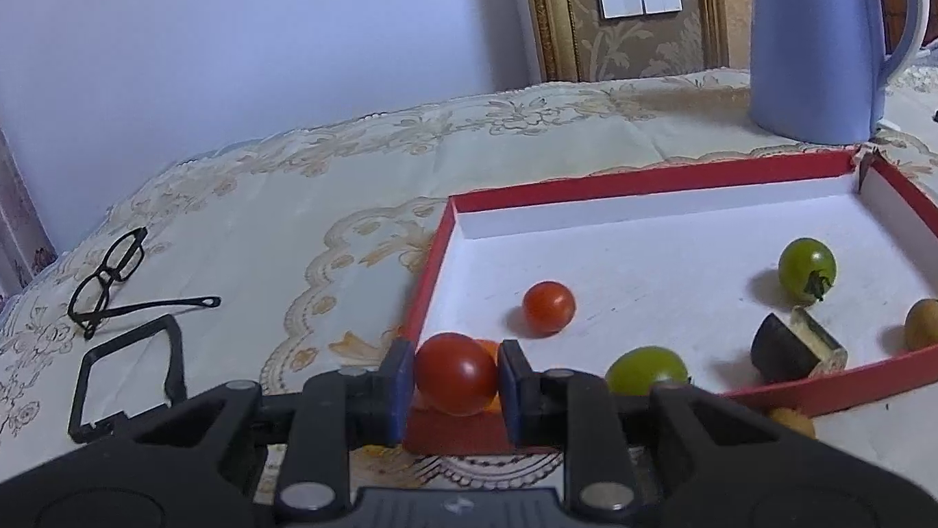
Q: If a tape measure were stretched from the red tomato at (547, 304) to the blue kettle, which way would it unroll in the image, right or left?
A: right
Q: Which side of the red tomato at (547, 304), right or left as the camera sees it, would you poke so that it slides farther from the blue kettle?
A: right
